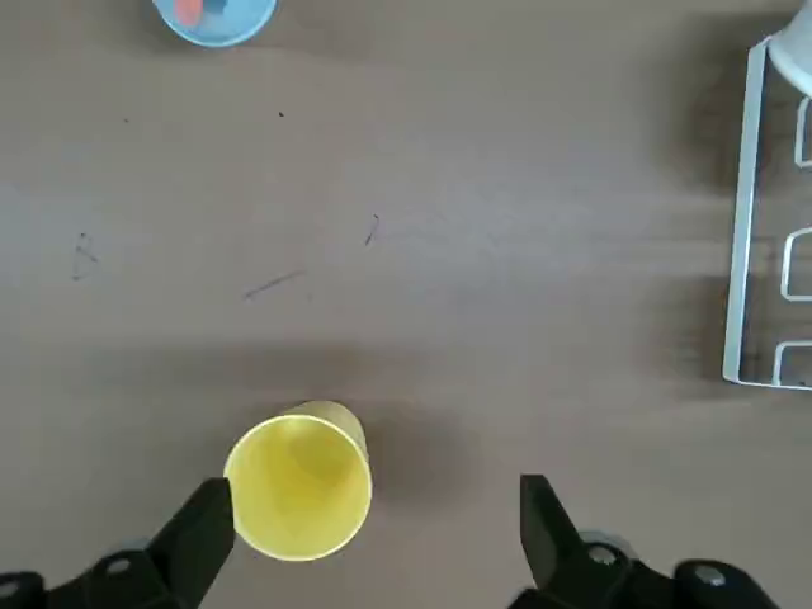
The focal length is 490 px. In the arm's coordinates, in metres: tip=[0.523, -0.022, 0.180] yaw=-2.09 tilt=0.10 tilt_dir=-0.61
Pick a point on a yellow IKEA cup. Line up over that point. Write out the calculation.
Yellow IKEA cup: pixel (297, 472)
Going straight down, the gripper lands at: (393, 385)
Gap right in the picture ≈ -0.062 m
Gap up in the picture ≈ -0.055 m
Picture right, in the arm's axes = (cos(yaw), sin(yaw)) = (cos(-2.09), sin(-2.09)) = (-0.496, -0.868)
Picture up, in the arm's axes = (-sin(yaw), cos(yaw)) = (0.868, -0.496)
Move = gap right * picture right + gap up * picture up = -0.062 * (-0.496, -0.868) + (-0.055) * (0.868, -0.496) = (-0.017, 0.081) m
Goal = tip + move = (0.523, -0.022) + (-0.017, 0.081) = (0.506, 0.059) m
Length of the move = sqrt((-0.017)^2 + 0.081^2) = 0.083 m
Lined up before moving (within 0.02 m)? 0.083 >= 0.02, so no
